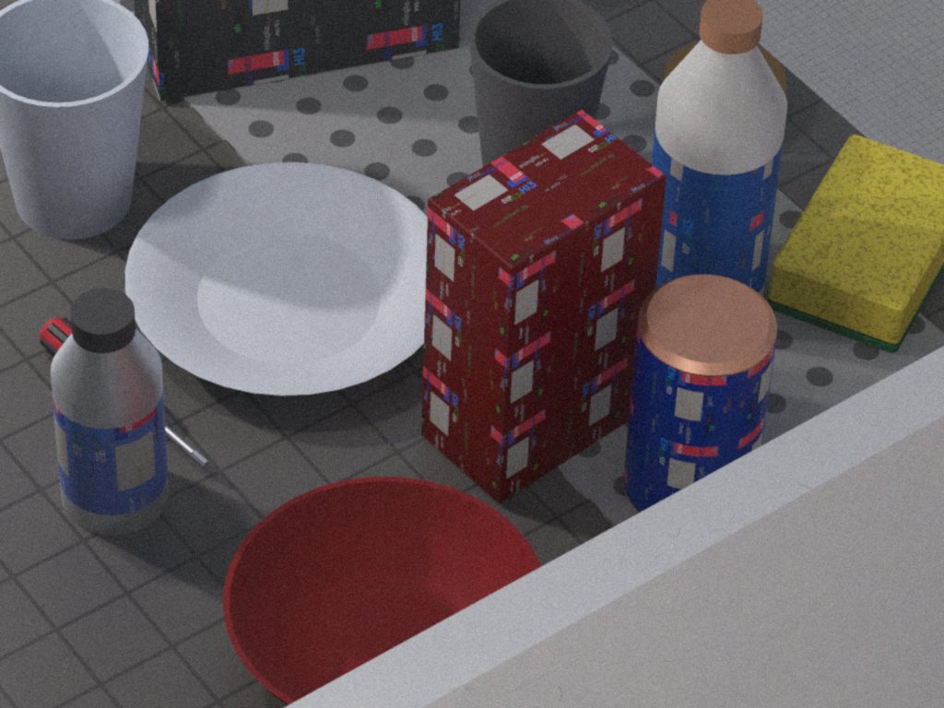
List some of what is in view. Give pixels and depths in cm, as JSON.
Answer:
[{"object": "can", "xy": [696, 383], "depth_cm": 164.4}, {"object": "bowl", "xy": [360, 575], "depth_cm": 169.8}]

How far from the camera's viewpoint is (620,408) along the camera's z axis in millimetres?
1763

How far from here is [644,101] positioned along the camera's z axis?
1941mm

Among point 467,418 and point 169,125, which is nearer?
point 467,418

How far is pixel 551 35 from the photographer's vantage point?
186.0cm

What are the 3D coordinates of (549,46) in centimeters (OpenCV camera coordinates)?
(4.1, -16.3, 186.5)

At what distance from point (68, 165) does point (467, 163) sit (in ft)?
0.741

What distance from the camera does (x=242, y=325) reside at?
71.23 inches

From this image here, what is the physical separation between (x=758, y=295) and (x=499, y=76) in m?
0.212

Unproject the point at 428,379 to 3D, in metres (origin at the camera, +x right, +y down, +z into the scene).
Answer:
(-0.022, 0.012, 1.731)

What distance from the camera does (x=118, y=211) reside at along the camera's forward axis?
1.859 metres

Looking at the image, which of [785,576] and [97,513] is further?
[97,513]

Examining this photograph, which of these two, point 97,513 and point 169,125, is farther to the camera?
point 169,125

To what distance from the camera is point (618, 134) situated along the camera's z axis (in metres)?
1.922

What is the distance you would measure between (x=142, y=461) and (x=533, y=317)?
0.202m

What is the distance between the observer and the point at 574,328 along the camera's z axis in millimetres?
1686

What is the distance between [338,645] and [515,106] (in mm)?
313

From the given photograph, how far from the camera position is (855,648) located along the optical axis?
1.028 metres
